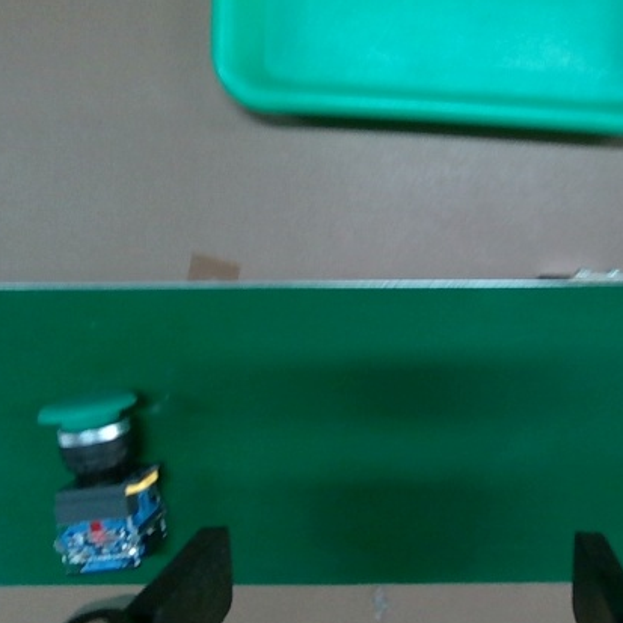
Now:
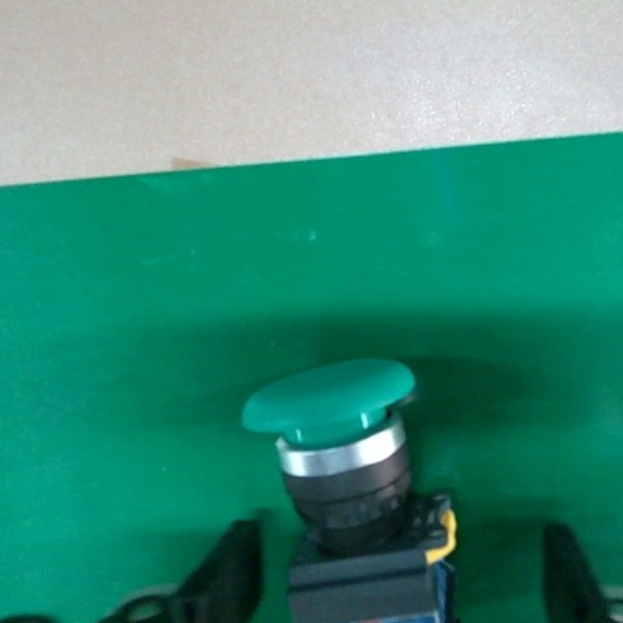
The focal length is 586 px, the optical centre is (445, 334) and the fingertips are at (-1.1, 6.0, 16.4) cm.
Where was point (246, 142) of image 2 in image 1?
[247, 249]
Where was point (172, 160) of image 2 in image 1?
[192, 254]
